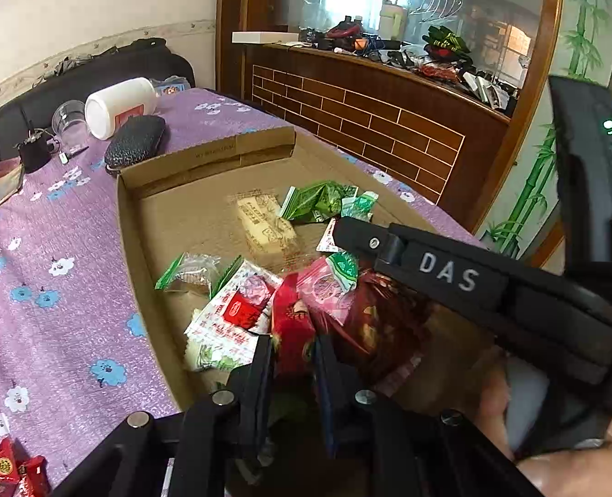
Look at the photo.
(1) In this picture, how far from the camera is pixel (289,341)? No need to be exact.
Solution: 11 centimetres
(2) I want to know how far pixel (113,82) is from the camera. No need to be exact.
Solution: 96 centimetres
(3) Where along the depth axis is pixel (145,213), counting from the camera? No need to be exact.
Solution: 23 centimetres
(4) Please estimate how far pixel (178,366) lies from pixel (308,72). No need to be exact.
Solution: 105 centimetres
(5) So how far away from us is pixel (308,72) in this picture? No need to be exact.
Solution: 90 centimetres
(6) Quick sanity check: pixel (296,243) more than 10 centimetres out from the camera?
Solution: yes
